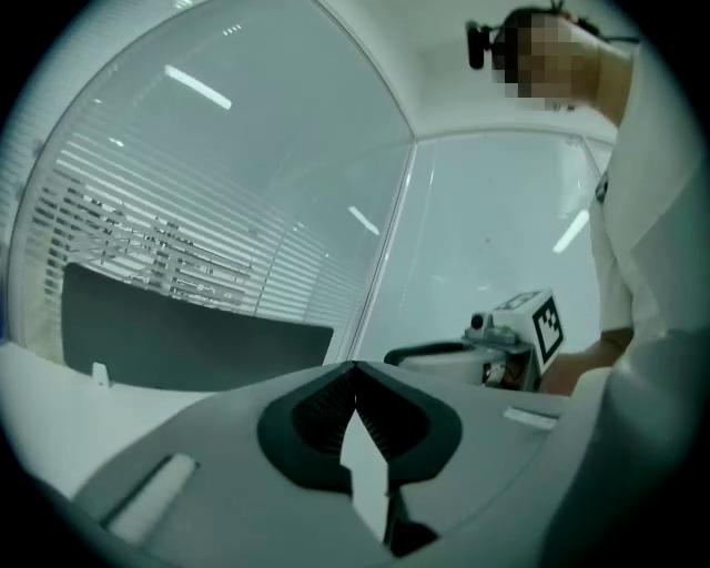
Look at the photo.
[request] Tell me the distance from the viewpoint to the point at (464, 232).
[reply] 69.7 cm or so.
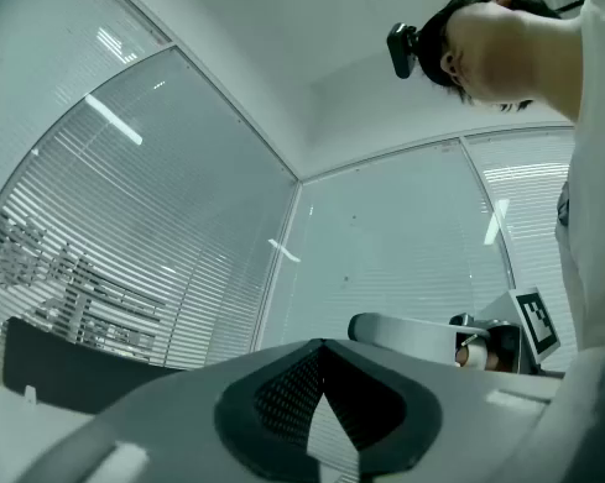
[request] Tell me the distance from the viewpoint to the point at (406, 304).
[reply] 63.6 cm or so.
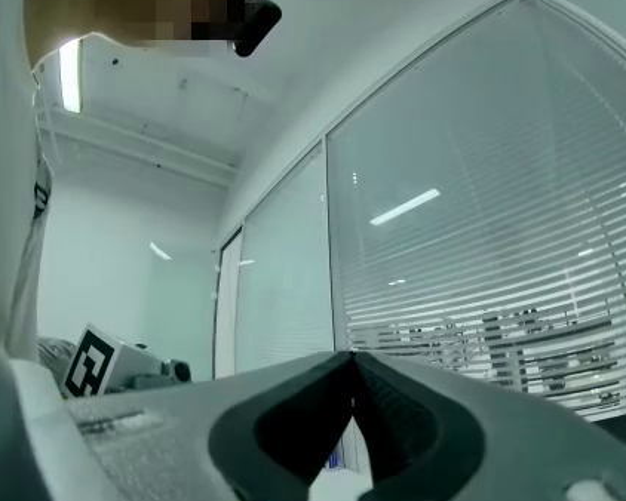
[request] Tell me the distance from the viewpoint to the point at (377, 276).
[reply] 74.6 cm or so.
